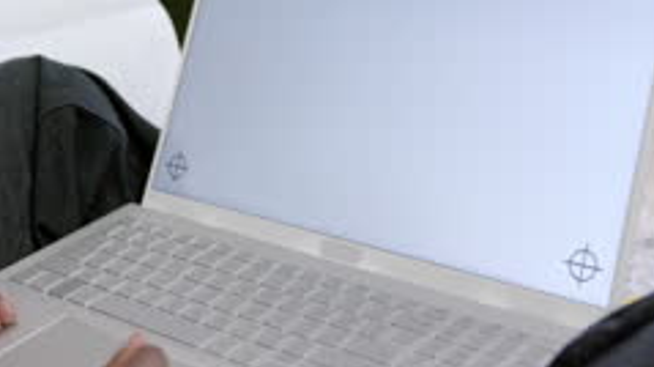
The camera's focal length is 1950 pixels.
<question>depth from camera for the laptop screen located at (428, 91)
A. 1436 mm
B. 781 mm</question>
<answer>A</answer>
